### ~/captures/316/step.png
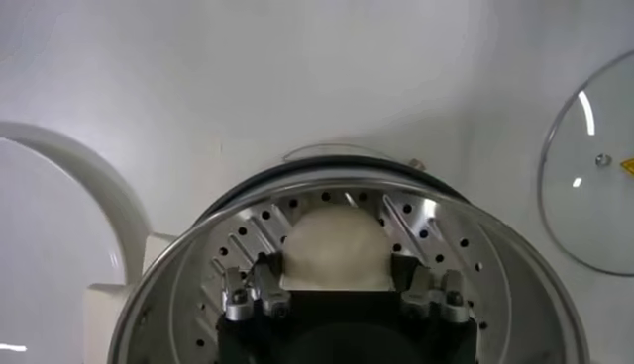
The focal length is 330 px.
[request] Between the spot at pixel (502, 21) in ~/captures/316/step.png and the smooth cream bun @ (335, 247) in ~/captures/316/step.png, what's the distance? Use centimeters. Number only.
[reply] 32.3
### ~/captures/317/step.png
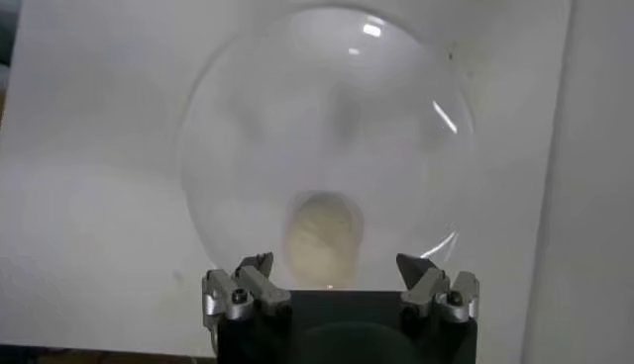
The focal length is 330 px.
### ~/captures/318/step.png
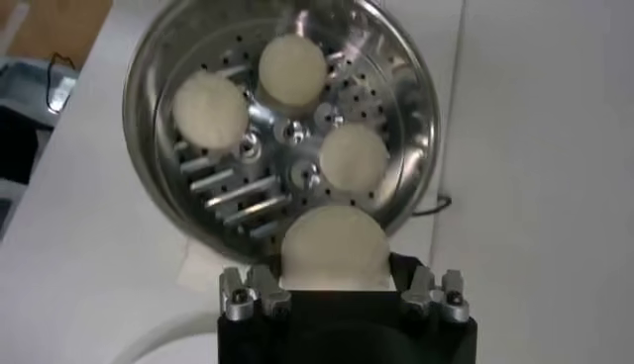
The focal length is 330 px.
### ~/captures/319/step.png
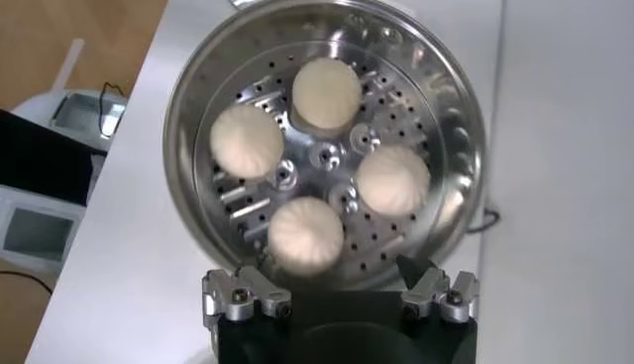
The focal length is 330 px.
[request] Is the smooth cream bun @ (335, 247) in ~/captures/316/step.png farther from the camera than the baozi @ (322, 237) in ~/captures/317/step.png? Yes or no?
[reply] no
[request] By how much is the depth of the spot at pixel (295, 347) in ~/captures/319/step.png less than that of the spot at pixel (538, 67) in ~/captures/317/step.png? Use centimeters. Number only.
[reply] 26.2
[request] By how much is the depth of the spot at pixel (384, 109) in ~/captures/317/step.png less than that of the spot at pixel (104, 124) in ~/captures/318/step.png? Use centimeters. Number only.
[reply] 11.3
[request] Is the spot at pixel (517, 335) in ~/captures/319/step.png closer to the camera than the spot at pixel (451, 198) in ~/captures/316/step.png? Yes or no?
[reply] no
